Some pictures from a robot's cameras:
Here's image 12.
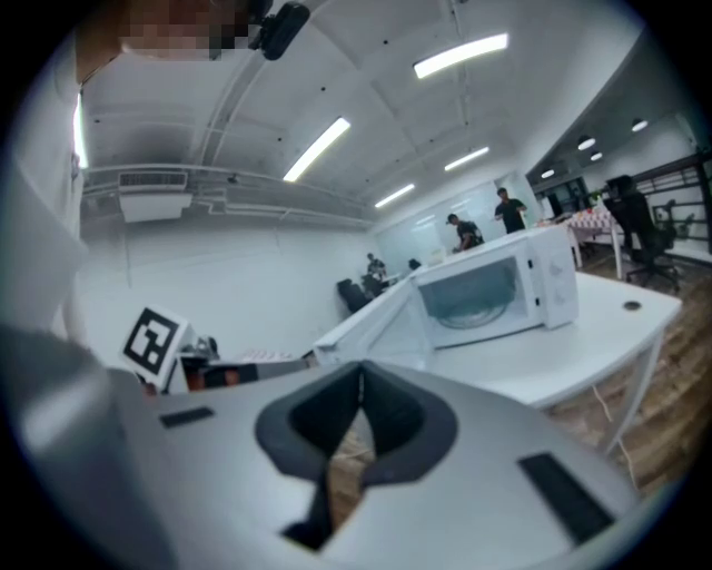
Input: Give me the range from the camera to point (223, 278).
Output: 2.29 meters
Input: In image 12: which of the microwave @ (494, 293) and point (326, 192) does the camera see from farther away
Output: point (326, 192)
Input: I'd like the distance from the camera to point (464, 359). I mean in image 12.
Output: 0.39 meters
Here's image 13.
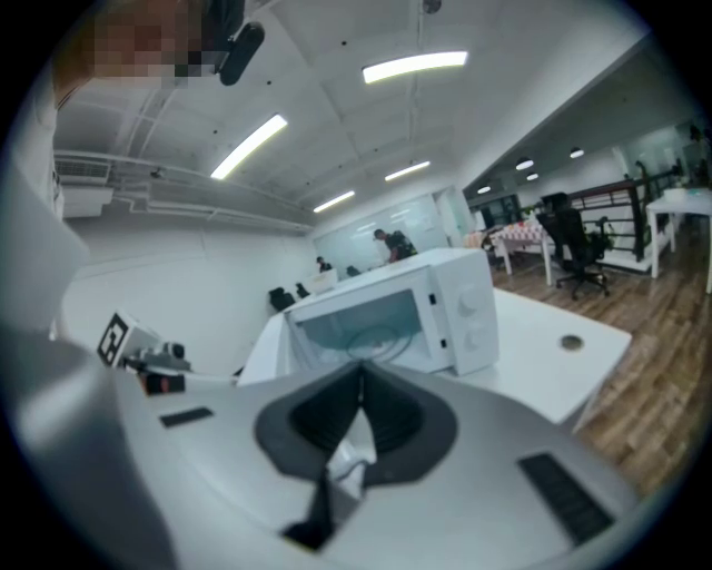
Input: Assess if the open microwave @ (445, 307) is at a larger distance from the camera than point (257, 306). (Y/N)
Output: N
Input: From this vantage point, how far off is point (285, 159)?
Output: 3.13 meters
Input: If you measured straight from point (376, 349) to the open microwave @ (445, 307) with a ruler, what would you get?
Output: 0.27 meters
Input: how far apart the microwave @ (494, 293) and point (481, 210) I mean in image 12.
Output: 5.14 meters
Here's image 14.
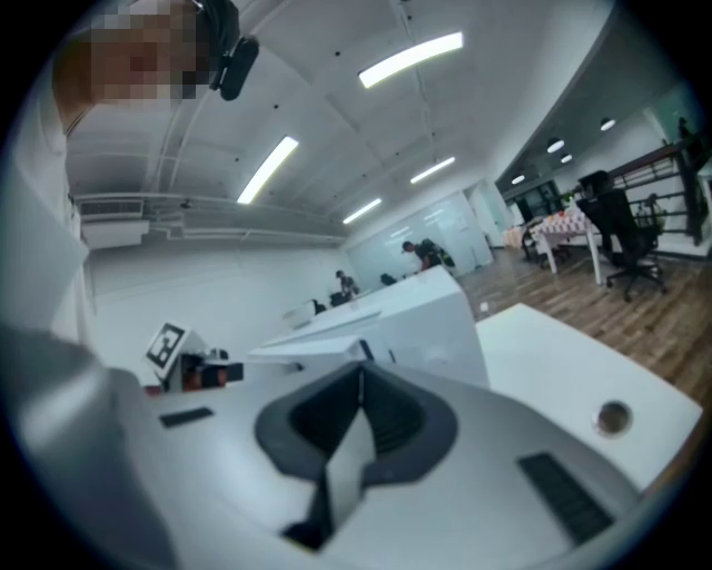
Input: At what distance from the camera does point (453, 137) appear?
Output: 3.41 meters
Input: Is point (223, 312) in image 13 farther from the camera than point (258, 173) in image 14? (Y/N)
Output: Y
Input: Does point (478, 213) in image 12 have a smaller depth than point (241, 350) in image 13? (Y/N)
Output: N
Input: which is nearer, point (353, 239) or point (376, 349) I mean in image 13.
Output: point (376, 349)
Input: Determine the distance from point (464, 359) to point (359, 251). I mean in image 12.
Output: 5.16 meters
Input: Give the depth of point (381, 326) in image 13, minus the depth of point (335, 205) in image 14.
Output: -4.31 meters
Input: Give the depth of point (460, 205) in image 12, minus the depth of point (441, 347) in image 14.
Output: 4.28 meters
